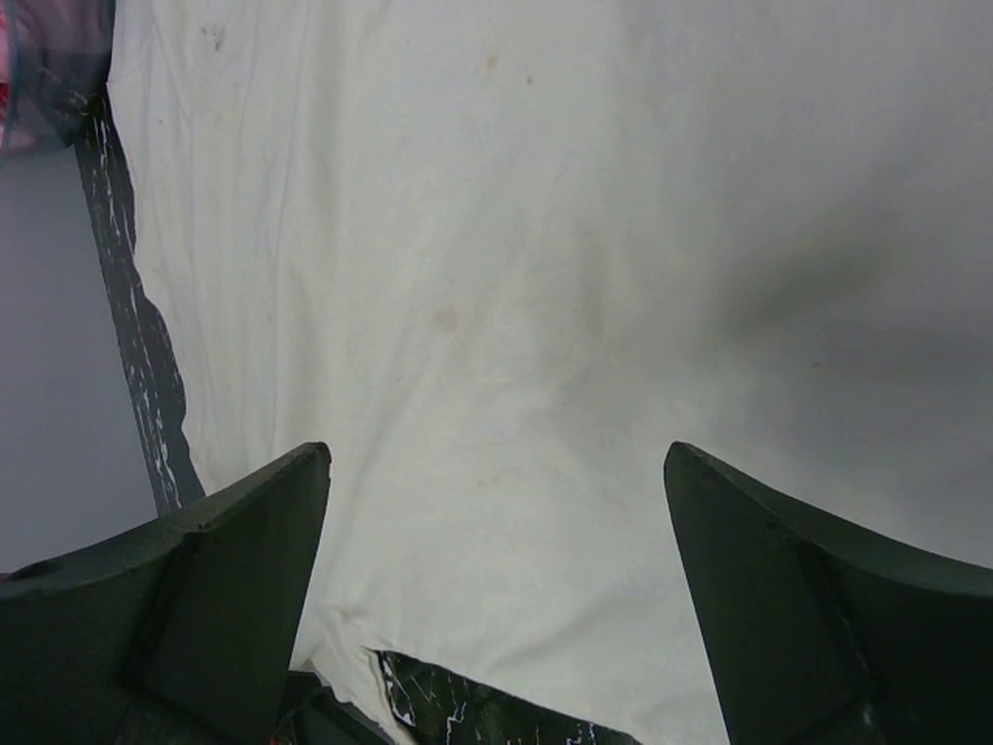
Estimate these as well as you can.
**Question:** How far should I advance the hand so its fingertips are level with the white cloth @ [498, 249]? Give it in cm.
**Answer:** 9.3 cm.

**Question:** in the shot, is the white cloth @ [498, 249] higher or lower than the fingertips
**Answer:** Higher.

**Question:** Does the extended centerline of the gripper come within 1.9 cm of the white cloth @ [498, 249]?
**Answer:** Yes.

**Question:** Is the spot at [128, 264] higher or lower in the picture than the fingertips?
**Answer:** Higher.

